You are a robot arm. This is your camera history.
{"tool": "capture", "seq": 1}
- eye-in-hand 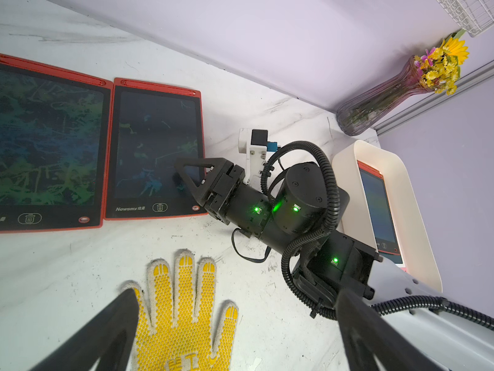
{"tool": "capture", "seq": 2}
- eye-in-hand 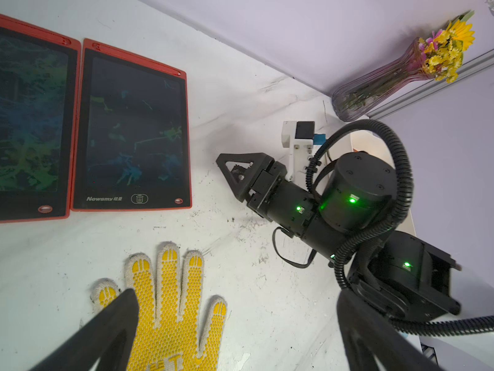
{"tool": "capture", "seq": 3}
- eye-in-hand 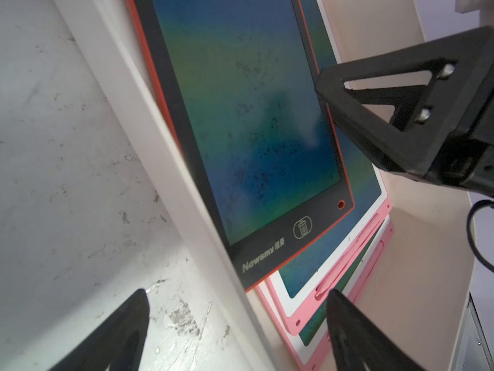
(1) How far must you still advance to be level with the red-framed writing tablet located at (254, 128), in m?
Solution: About 0.059 meters
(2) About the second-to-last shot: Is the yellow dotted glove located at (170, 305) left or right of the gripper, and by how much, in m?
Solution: 0.090 meters left
